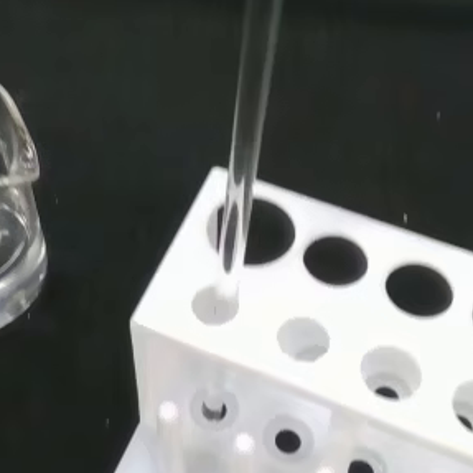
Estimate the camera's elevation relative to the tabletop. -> 15 inches
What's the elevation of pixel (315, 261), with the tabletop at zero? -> 3 inches
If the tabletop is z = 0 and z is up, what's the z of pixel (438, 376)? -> 3 inches
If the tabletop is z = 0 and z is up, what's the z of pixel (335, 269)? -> 3 inches
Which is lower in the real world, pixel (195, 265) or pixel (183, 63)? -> pixel (183, 63)
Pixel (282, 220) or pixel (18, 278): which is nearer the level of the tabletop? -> pixel (18, 278)
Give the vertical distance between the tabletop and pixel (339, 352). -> 3 inches
